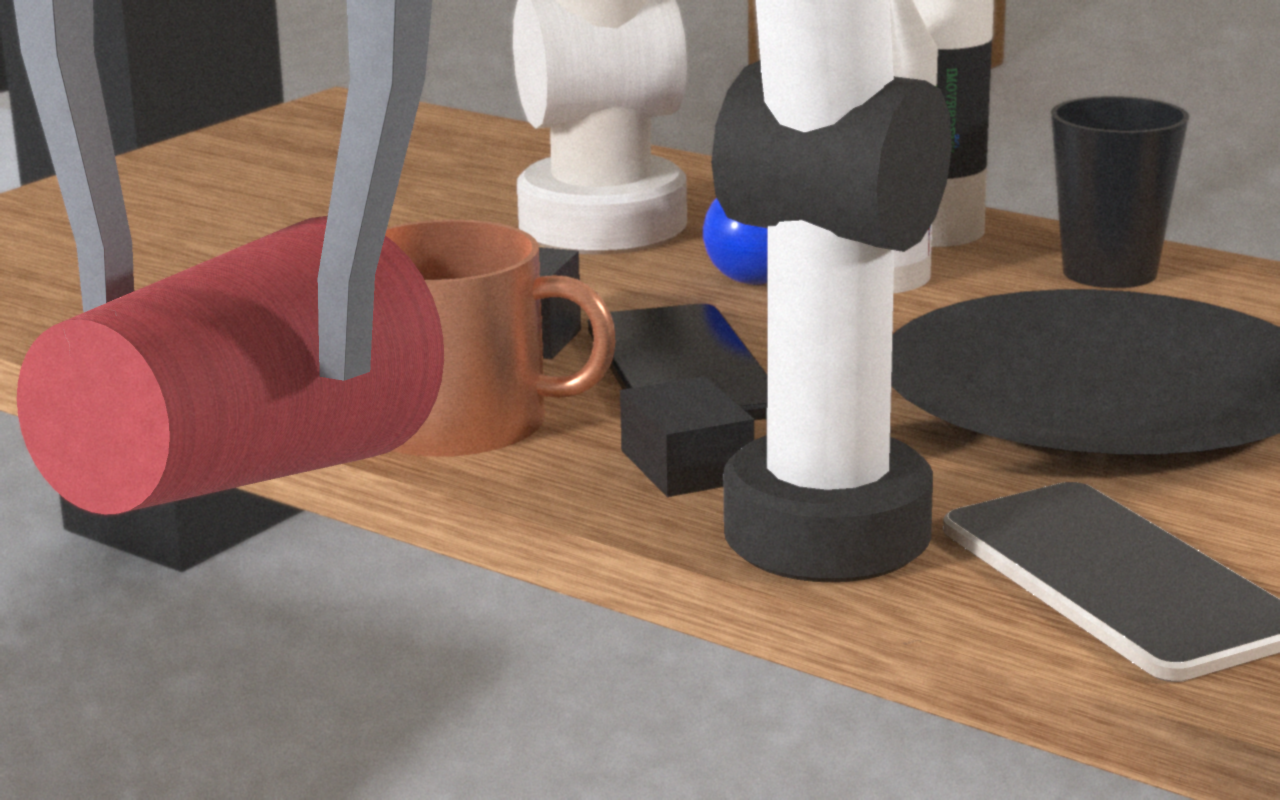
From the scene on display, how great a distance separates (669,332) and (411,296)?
54.5 centimetres

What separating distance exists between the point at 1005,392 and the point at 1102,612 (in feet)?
0.768

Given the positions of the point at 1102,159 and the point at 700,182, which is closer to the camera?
the point at 1102,159

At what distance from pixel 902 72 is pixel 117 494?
2.328 feet

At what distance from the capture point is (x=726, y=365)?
113.8 cm

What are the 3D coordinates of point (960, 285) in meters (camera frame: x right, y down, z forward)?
(0.175, -0.062, 1.263)

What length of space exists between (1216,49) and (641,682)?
284.8 cm

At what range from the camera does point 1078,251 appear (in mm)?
1254

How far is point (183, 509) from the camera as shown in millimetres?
2597

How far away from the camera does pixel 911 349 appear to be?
3.736ft

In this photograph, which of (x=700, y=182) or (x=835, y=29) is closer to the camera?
(x=835, y=29)

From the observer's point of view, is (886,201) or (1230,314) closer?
(886,201)

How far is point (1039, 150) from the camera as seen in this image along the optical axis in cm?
410.9

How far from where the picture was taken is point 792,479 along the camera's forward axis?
942 millimetres

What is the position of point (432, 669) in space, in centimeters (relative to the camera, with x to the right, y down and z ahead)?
(-21.5, 28.0, 240.4)

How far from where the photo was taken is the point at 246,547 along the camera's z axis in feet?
8.792

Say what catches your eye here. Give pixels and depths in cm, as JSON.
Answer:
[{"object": "plate", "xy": [1094, 370], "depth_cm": 113.4}, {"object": "phone", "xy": [1122, 579], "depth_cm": 91.7}]

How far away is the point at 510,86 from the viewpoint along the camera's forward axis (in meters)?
4.587
